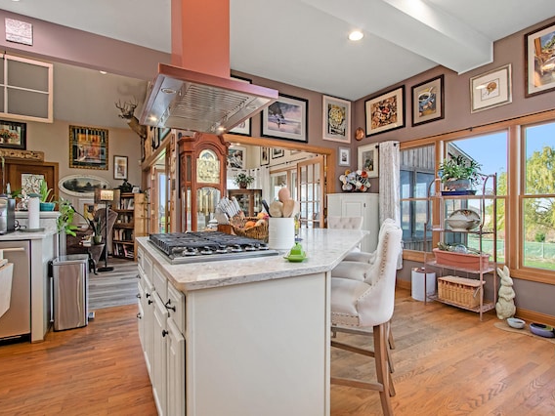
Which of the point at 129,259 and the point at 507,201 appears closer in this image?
the point at 507,201

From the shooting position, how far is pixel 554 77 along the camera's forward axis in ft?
9.23

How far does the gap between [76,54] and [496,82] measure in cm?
447

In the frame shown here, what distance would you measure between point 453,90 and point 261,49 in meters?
2.42

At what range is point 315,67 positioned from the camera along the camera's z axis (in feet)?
12.7

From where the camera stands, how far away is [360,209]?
4460mm

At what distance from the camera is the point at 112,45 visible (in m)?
3.27

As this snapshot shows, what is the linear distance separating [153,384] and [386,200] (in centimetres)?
367

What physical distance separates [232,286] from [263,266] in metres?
0.19

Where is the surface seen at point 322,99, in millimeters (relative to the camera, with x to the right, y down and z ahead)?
(727, -1729, 4724)

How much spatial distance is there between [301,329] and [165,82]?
1.41 m

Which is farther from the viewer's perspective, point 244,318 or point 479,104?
point 479,104

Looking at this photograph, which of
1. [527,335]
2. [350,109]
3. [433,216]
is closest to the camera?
[527,335]

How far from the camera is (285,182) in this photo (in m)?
6.72

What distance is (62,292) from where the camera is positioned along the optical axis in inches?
112

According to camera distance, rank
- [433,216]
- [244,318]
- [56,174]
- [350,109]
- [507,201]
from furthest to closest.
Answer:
[56,174]
[350,109]
[433,216]
[507,201]
[244,318]

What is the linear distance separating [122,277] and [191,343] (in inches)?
184

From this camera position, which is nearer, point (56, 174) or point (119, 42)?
point (119, 42)

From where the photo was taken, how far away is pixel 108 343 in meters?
2.58

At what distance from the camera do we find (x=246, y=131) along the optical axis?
4.15m

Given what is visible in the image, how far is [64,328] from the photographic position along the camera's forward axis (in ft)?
9.31

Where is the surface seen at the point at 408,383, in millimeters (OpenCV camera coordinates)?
(860, 1145, 1928)

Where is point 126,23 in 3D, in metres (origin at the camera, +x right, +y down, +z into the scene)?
(-1.48, -1.81, 2.98)
